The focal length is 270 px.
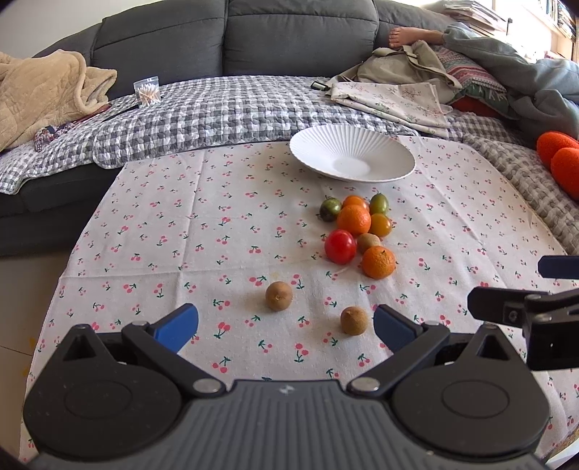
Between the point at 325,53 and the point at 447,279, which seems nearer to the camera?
the point at 447,279

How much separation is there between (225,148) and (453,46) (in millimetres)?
820

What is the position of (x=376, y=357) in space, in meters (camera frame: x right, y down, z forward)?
(0.082, 0.104, 0.218)

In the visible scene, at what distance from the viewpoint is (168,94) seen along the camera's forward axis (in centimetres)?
67.4

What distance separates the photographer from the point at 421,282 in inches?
10.86

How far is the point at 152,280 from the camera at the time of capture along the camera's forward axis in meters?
0.283

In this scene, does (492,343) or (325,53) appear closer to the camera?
(492,343)

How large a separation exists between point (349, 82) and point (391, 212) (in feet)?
1.787

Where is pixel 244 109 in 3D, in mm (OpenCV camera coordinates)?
(-86, -285, 520)

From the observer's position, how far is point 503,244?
31.0cm

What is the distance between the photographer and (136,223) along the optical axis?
13.83 inches

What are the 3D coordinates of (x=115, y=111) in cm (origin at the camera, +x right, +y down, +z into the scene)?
(-56.1, -43.3, 68.0)

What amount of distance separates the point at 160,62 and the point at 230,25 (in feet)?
0.999

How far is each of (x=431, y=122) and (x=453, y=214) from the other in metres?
0.316

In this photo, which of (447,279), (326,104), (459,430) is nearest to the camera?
(459,430)

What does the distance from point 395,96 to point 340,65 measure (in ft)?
1.073

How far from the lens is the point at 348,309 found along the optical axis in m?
0.235

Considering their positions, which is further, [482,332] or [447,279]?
[447,279]

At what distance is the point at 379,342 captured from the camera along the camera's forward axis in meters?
0.229

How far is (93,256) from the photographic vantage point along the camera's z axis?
12.04 inches

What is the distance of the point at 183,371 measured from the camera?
0.214 ft

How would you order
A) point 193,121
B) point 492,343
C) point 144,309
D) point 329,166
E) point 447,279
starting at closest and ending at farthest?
1. point 492,343
2. point 144,309
3. point 447,279
4. point 329,166
5. point 193,121

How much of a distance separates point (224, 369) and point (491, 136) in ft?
2.761
